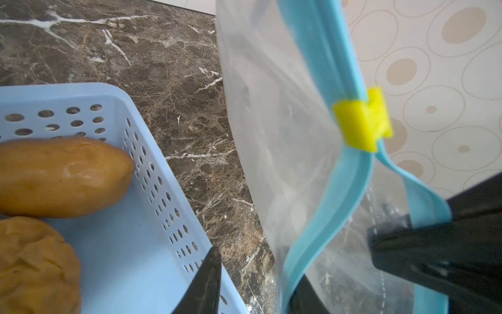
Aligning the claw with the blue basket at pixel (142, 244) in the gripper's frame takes 0.11m left and 0.07m down.
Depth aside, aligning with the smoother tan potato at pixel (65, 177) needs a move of 0.13m left and 0.02m up.
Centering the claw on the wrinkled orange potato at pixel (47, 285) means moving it 0.12m left and 0.03m down.
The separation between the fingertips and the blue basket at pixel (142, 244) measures 0.14m.
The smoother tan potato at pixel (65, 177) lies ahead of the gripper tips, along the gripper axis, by 0.05m.
